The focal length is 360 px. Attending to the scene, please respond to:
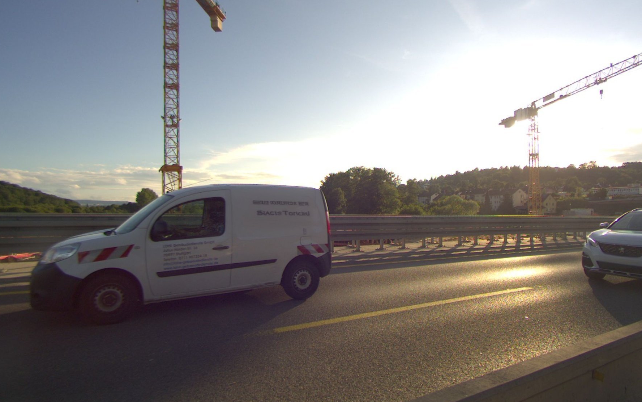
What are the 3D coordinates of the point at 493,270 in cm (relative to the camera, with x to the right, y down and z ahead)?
(416, 161, 847)

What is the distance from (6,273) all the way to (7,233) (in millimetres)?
873

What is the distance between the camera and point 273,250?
5.45 m

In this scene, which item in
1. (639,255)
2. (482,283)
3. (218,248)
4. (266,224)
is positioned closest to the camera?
(218,248)

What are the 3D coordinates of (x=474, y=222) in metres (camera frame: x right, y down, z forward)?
(6.22, 0.84, 14.35)

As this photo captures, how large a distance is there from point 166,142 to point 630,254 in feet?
159

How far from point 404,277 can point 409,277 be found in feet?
0.47

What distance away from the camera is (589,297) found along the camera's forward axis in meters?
5.95

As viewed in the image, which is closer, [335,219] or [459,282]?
[335,219]

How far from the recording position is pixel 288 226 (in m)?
5.74

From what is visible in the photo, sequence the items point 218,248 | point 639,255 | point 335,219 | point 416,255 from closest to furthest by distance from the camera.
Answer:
point 218,248 → point 335,219 → point 639,255 → point 416,255

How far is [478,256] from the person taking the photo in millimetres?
10492

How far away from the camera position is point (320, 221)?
19.5 ft

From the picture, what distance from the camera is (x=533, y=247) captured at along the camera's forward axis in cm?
1347

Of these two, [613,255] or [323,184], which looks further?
[613,255]

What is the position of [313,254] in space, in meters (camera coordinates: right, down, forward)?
(-0.13, 0.84, 5.83)

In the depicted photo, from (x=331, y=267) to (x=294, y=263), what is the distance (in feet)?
2.34

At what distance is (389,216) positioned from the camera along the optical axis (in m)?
12.4

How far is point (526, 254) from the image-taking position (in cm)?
1102

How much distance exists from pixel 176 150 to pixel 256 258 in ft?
150

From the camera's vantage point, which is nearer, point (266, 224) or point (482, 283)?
point (266, 224)

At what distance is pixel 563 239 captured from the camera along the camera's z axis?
16725mm

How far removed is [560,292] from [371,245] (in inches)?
138
